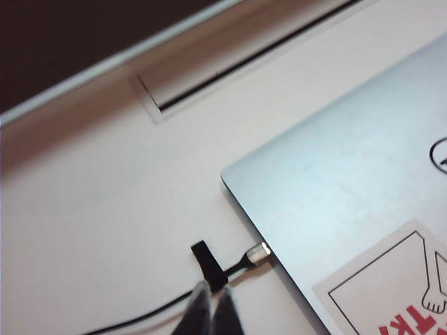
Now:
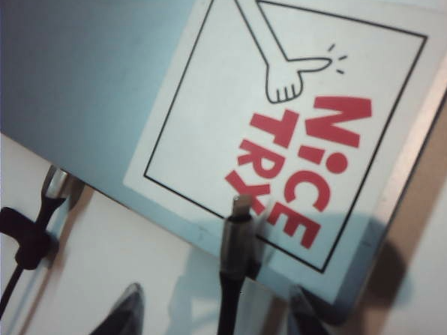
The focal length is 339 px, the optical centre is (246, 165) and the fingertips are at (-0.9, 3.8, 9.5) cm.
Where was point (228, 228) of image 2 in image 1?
out of view
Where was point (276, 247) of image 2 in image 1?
out of view
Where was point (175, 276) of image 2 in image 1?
out of view
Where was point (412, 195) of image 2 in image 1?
out of view
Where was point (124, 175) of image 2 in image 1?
[314, 284]
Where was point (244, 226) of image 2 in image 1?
out of view
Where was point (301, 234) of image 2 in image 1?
out of view
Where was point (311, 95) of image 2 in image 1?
out of view
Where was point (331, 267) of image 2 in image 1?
out of view
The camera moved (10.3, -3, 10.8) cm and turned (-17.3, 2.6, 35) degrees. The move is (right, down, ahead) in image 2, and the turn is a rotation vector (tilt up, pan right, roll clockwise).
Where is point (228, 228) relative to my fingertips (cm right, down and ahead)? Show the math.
Match in image 1: out of view, so can't triangulate
Depth by eye ~ 10.3 cm
Right of the camera = (x - centre x) * depth / focal length = (228 - 246) * 10.3 / 339 = -0.5 cm
Down from the camera = (y - centre y) * depth / focal length = (228 - 165) * 10.3 / 339 = 1.9 cm
From the fingertips = (right, down, depth) - fingertips = (-0.5, 1.9, 10.3) - (-0.9, 3.8, 9.5) = (0.4, -1.9, 0.8) cm
Would the fingertips close on that exact spot? no
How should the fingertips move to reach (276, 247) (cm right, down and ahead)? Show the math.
Match in image 1: out of view, so can't triangulate
Depth by eye ~ 11.0 cm
Right of the camera = (x - centre x) * depth / focal length = (276 - 246) * 11.0 / 339 = 1.0 cm
Down from the camera = (y - centre y) * depth / focal length = (247 - 165) * 11.0 / 339 = 2.7 cm
From the fingertips = (right, down, depth) - fingertips = (1.0, 2.7, 11.0) - (-0.9, 3.8, 9.5) = (1.9, -1.1, 1.5) cm
Would the fingertips close on that exact spot? no
